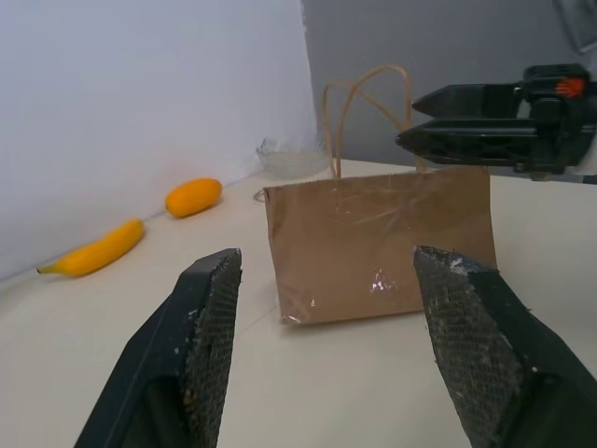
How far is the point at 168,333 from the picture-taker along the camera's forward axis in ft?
0.211

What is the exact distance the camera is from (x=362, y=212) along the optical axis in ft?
1.081

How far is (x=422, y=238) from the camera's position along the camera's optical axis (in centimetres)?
32.7

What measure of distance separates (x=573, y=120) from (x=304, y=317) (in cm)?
23.7

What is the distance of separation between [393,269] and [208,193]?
414 mm

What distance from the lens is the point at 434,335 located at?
0.090m

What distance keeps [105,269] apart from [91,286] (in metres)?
0.039

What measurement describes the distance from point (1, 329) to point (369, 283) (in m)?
0.423

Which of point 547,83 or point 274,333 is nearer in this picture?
point 547,83

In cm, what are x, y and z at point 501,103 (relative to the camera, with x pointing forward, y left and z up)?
(24.2, -13.5, 8.3)

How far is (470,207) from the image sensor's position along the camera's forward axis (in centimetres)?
32.4

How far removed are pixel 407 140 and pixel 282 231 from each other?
144 mm

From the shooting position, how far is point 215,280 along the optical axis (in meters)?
0.077

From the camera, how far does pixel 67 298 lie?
0.459 metres

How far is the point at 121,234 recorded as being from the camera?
0.546 meters

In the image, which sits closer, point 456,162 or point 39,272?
point 456,162

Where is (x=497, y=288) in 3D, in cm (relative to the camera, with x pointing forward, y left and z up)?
(7.1, -3.8, -1.2)

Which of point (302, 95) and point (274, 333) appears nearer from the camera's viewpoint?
point (274, 333)

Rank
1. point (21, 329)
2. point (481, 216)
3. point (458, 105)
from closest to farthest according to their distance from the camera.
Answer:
1. point (458, 105)
2. point (481, 216)
3. point (21, 329)

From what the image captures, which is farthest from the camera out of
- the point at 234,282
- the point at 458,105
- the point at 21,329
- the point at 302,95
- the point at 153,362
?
the point at 302,95

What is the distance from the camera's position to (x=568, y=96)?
0.190 m

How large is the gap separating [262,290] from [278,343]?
0.082 m

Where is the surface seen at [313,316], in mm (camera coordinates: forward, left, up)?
(325, -13, -79)
